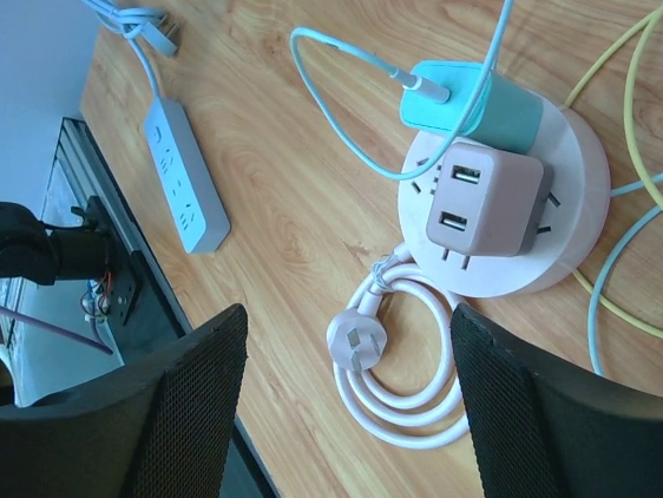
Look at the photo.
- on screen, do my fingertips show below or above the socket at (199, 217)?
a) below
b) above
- a) below
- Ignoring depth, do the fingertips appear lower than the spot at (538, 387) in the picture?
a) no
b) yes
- a) no
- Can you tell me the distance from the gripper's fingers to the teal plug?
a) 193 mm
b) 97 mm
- b) 97 mm
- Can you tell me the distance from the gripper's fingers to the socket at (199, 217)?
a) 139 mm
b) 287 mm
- b) 287 mm
